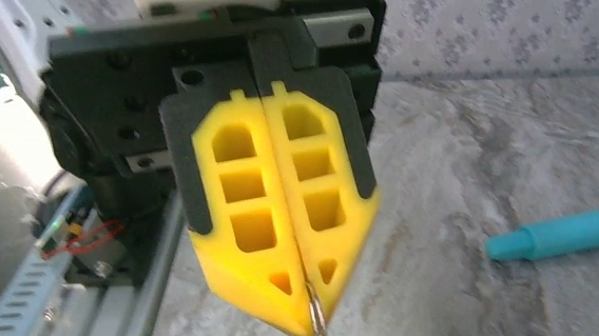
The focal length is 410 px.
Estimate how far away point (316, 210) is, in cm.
11.1
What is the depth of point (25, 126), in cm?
54.6
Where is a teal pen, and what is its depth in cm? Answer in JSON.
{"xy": [585, 232], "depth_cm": 35.7}
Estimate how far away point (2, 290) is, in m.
0.35
